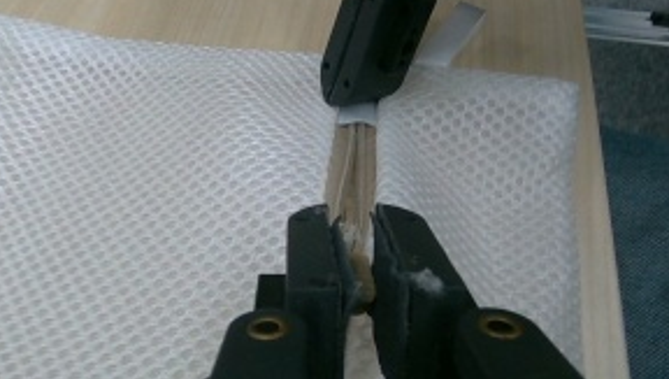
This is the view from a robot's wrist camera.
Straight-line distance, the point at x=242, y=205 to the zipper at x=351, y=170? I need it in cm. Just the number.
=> 3.6
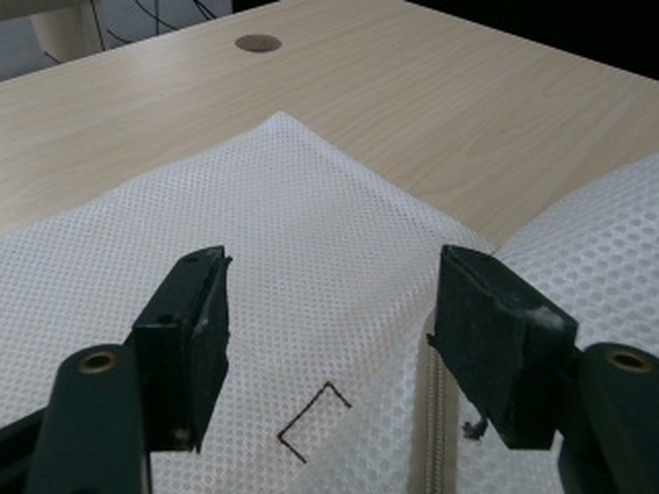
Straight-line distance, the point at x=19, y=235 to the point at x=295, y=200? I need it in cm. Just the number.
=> 16.6
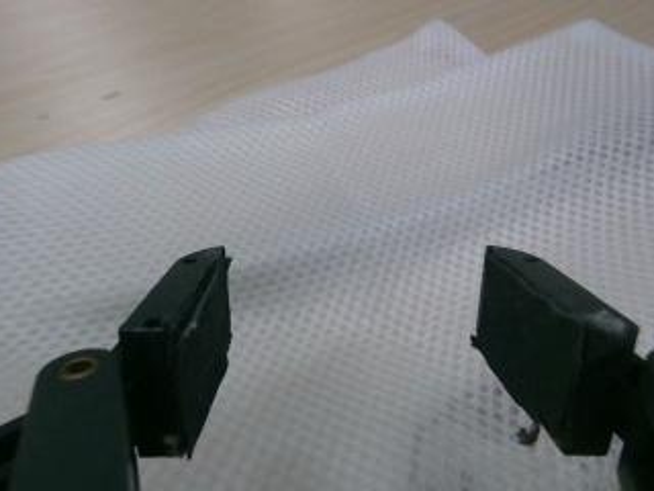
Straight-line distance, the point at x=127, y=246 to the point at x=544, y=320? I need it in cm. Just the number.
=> 14.9
